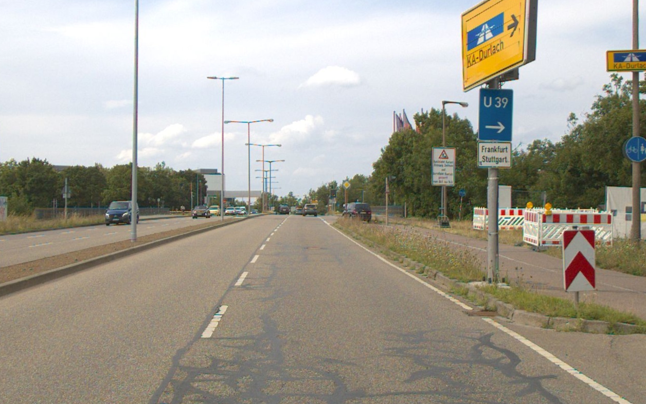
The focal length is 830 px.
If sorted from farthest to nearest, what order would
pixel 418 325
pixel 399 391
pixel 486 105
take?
pixel 486 105
pixel 418 325
pixel 399 391

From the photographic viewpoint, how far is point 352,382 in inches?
281

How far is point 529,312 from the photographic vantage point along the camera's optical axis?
35.9ft

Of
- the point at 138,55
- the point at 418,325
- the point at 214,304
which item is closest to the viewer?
the point at 418,325

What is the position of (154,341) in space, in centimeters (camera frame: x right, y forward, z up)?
(-181, 888, -143)

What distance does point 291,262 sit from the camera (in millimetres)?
20664

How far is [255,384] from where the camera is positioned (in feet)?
22.8

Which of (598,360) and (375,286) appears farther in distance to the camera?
(375,286)

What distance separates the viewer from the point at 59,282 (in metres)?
14.9

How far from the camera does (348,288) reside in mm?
14564

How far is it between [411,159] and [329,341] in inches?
2644

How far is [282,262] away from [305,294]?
24.9ft

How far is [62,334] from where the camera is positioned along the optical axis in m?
9.24

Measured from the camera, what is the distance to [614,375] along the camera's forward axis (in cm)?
773

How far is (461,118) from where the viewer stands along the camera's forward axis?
7917 centimetres

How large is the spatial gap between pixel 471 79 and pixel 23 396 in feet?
35.8

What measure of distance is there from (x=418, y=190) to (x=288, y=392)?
74314 mm

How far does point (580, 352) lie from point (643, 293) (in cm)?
708

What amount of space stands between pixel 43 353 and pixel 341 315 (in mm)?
4314

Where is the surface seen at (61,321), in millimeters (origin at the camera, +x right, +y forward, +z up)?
(-3263, 10242, -1419)

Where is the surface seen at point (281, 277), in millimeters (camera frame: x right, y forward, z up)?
(-844, 16622, -1438)

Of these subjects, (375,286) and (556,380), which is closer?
(556,380)

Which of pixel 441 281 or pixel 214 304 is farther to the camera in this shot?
pixel 441 281
